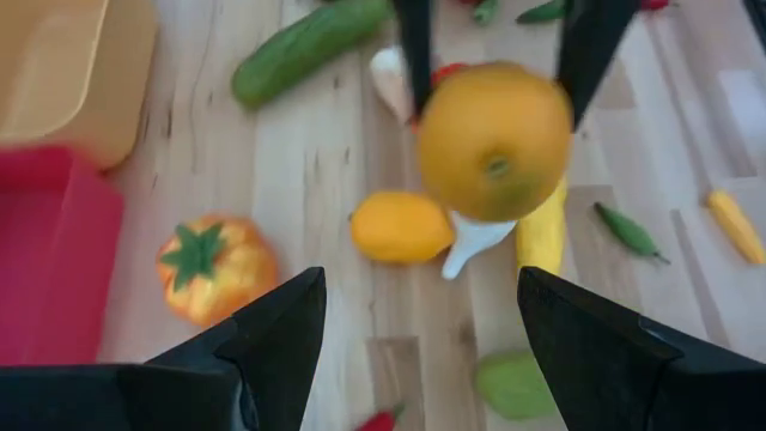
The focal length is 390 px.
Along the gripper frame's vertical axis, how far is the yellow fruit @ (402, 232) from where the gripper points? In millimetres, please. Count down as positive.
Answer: 45
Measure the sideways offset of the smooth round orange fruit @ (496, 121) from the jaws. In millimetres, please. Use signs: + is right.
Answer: 22
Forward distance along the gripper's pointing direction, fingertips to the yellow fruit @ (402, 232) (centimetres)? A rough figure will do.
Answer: 15
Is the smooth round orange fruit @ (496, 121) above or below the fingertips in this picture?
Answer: Above
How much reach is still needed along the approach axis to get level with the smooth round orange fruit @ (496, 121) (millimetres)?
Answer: 20
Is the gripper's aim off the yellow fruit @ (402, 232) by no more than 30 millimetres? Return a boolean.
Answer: False
